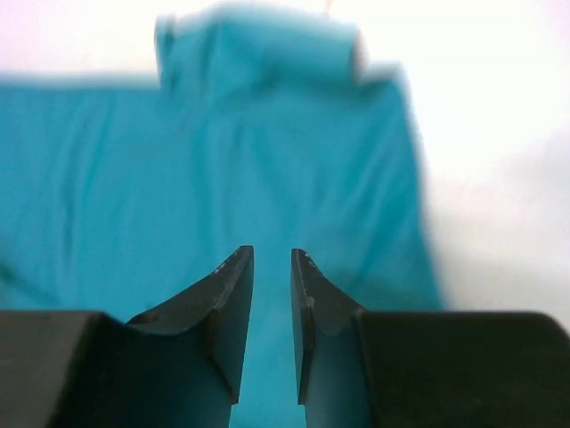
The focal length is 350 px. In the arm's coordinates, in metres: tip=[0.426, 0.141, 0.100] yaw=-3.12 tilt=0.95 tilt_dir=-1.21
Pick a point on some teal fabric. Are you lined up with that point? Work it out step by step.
Teal fabric: at (260, 146)
Going straight down, the gripper lands at: (329, 244)
Error right in the image ≈ -0.050 m
Error up in the image ≈ 0.065 m
Image right, in the arm's axes = (cos(yaw), sin(yaw)) = (cos(-3.12), sin(-3.12)) = (-1.000, -0.022)
Image up, in the arm's axes = (-sin(yaw), cos(yaw)) = (0.022, -1.000)
Move = error right × image right + error up × image up = -0.050 × (-1.000, -0.022) + 0.065 × (0.022, -1.000) = (0.051, -0.064) m
Goal = tip + move = (0.426, 0.141) + (0.051, -0.064) = (0.477, 0.077) m
Distance to move = √(0.051² + (-0.064)²) = 0.082 m
Lined up (within 0.02 m)? 0.082 ≥ 0.02, so no
